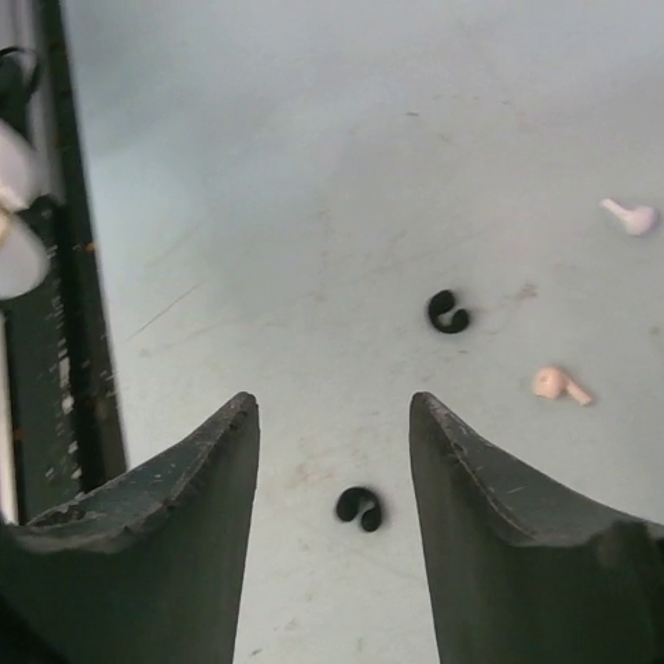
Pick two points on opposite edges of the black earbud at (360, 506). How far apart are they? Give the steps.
Physical size ≈ 2.6 cm
Edge pixels: (339, 497), (384, 517)
Apparent size = √((384 - 339)² + (517 - 497)²) = 49 px
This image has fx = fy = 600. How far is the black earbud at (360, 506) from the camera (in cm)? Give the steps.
Depth = focal length × physical size / apparent size = 600 × 2.6 / 49 = 31.8 cm
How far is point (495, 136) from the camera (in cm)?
39.1
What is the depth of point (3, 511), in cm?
37.9
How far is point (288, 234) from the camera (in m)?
0.402
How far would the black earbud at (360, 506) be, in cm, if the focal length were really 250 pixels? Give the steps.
Depth = focal length × physical size / apparent size = 250 × 2.6 / 49 = 13.3 cm
